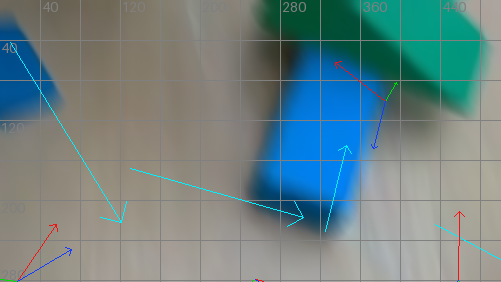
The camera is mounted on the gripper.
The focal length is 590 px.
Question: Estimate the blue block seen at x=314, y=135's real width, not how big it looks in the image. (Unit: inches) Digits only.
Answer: 1

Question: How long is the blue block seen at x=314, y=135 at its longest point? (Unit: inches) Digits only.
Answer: 2

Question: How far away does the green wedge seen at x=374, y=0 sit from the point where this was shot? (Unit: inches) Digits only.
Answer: 6

